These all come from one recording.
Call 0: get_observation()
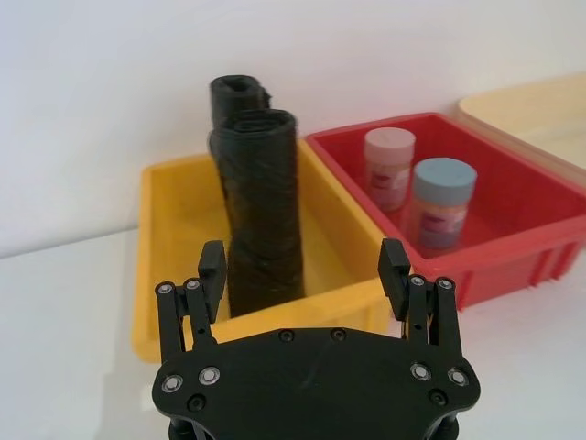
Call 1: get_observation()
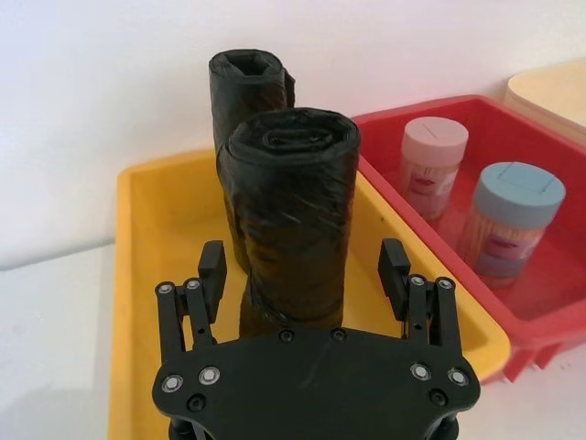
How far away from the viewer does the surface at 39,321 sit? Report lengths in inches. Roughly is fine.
10in
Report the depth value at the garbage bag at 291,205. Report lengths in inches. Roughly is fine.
5in
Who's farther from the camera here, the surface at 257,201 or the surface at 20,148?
the surface at 20,148
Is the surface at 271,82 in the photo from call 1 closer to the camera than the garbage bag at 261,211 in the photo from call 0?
yes
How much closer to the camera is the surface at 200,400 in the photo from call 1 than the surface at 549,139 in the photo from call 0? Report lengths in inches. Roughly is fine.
18in
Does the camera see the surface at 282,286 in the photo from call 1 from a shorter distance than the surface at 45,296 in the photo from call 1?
yes
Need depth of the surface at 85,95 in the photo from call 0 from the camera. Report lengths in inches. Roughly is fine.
13in
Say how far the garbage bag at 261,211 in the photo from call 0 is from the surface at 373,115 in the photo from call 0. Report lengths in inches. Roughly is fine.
11in
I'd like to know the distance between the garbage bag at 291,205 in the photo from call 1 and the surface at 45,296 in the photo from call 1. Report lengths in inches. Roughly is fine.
10in
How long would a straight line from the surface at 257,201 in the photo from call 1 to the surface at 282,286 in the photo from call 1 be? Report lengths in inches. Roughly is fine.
2in
